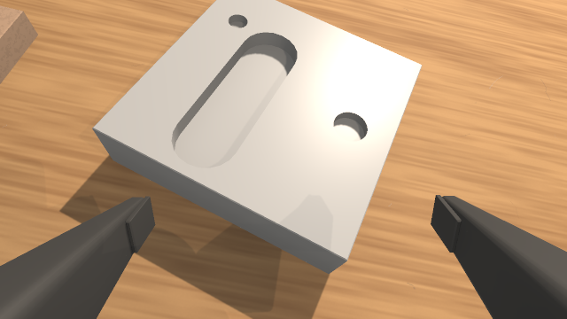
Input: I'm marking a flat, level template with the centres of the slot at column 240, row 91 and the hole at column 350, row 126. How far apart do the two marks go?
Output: 0.065m
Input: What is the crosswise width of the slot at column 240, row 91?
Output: 0.035m
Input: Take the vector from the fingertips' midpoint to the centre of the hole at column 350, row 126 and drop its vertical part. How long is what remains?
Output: 0.079m
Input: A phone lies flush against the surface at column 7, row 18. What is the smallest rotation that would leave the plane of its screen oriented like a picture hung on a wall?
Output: 90°
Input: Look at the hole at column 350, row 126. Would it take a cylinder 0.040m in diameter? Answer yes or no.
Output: No
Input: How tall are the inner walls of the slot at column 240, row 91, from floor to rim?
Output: 0.010m
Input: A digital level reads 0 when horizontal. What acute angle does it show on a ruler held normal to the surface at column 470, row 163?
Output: 90°
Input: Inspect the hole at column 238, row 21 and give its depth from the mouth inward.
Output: 0.005m
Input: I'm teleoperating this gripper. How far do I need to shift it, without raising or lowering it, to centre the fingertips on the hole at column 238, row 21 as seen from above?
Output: 0.145m
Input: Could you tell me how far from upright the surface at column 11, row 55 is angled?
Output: 0°
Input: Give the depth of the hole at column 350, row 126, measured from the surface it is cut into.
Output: 0.006m
